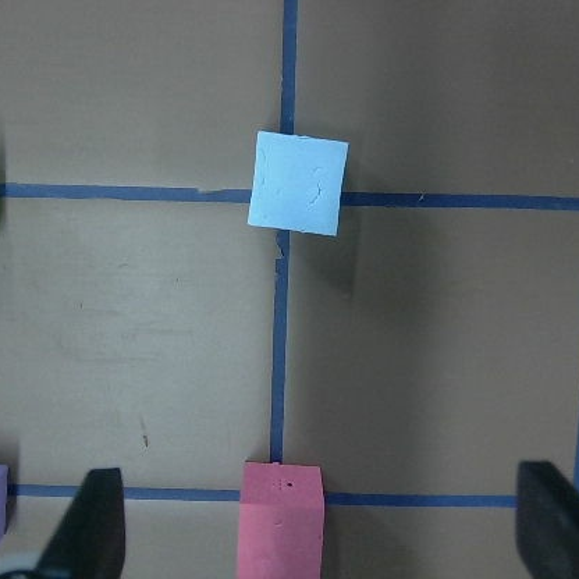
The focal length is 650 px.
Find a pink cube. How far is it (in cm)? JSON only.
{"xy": [281, 496], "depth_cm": 46.2}
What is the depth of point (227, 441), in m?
0.505
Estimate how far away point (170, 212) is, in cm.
47.7
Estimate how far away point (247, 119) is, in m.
0.466
